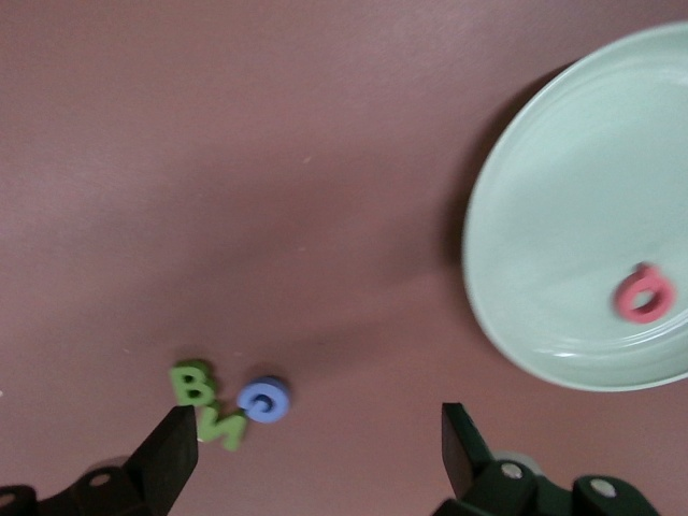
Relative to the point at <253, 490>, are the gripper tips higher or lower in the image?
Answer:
higher
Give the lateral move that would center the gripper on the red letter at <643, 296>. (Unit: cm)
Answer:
19.4 to the right
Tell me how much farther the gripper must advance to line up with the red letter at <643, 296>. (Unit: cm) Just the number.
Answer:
9.0
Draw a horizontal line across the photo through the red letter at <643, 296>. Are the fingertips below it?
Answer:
yes
